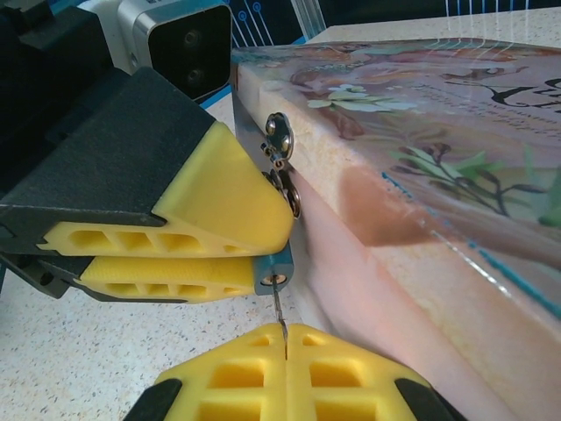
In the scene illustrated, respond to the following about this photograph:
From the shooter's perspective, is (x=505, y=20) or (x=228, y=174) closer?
(x=228, y=174)

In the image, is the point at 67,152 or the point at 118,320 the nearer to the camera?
the point at 67,152

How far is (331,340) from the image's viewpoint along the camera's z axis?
80mm

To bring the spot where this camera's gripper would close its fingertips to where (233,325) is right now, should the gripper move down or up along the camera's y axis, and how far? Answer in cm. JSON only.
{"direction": "down", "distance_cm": 4.4}

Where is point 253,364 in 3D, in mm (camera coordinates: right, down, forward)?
(-6, 32, 72)

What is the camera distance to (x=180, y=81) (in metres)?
0.16

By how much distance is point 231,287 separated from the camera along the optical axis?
11.7 centimetres

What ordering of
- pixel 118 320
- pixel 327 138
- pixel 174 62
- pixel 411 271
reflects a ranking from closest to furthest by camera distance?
pixel 411 271 < pixel 327 138 < pixel 174 62 < pixel 118 320

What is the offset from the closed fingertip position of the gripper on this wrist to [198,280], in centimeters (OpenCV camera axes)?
(-2.9, -1.3, 2.0)

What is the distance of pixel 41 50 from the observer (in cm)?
9.0

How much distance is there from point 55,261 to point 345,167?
0.10 meters

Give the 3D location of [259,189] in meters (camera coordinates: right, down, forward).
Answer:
(-0.006, -0.007, 0.098)

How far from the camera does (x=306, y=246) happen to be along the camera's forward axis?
11.6cm

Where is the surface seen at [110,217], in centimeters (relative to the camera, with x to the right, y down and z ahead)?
(-3.7, 0.1, 7.5)

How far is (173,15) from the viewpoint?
0.14 m

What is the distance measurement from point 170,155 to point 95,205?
0.067 ft

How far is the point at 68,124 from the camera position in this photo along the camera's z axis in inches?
3.38

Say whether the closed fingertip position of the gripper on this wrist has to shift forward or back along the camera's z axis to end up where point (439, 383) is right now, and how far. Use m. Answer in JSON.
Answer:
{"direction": "back", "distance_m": 0.031}

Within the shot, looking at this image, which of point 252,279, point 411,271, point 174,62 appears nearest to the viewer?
point 411,271

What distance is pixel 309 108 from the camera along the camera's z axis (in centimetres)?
9.5

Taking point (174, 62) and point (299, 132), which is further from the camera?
point (174, 62)

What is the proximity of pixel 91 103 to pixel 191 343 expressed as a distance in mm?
197

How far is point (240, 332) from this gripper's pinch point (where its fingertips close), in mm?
152

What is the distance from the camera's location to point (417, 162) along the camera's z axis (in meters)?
0.07

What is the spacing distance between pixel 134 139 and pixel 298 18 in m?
0.77

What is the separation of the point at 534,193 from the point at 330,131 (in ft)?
0.14
